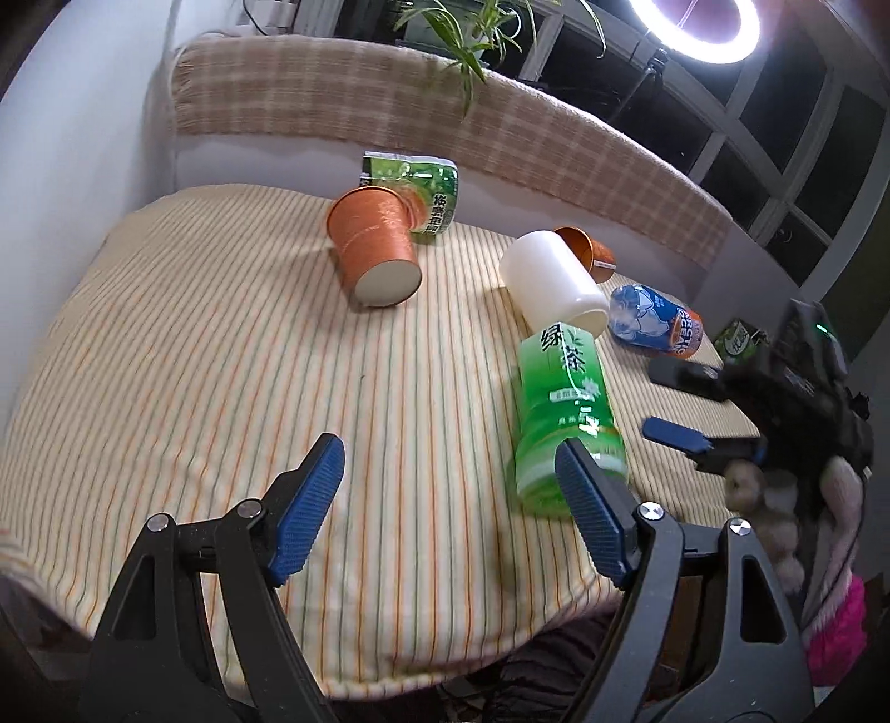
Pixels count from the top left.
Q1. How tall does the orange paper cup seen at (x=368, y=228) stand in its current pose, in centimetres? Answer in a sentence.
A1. The orange paper cup seen at (x=368, y=228) stands 6.5 cm high.

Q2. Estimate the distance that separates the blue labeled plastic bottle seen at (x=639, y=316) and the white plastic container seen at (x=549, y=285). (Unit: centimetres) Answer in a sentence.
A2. The distance from the blue labeled plastic bottle seen at (x=639, y=316) to the white plastic container seen at (x=549, y=285) is 12.4 cm.

